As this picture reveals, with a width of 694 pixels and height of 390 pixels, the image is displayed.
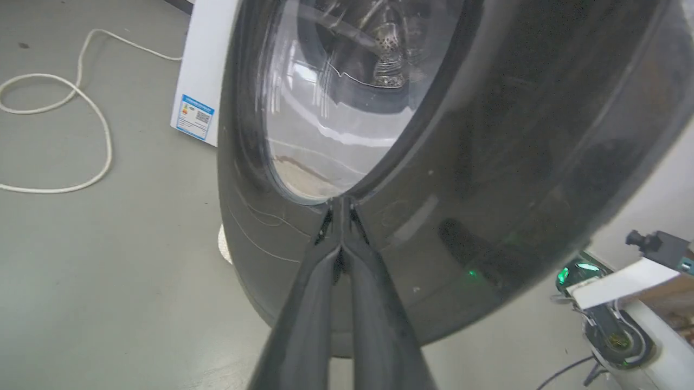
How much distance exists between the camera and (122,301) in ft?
1.420

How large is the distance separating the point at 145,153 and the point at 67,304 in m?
0.315

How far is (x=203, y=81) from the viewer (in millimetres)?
530

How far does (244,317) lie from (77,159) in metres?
0.450

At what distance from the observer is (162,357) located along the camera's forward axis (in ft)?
1.396

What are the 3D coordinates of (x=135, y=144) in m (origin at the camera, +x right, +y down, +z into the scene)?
(-0.459, -0.096, 0.567)

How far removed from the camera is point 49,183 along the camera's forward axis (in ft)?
1.471

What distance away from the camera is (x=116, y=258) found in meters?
0.455

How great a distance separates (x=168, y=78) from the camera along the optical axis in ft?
2.302

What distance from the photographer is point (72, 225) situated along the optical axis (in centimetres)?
44.1

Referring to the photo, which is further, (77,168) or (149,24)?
(149,24)

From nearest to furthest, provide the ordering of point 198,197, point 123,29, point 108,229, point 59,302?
point 59,302, point 108,229, point 198,197, point 123,29

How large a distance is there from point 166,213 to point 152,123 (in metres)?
0.236

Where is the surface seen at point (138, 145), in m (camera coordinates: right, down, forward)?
(-0.454, -0.094, 0.570)

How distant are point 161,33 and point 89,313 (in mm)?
771

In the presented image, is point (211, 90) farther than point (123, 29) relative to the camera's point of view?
No

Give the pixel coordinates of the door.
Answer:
(515, 163)

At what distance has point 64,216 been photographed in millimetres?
441
